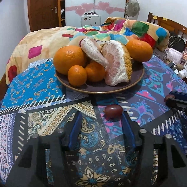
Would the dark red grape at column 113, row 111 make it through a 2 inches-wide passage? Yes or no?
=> Yes.
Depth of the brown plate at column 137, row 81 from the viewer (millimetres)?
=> 142 millimetres.
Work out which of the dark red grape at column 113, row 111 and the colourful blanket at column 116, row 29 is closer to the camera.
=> The dark red grape.
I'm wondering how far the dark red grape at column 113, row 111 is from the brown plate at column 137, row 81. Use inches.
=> 2.6 inches.
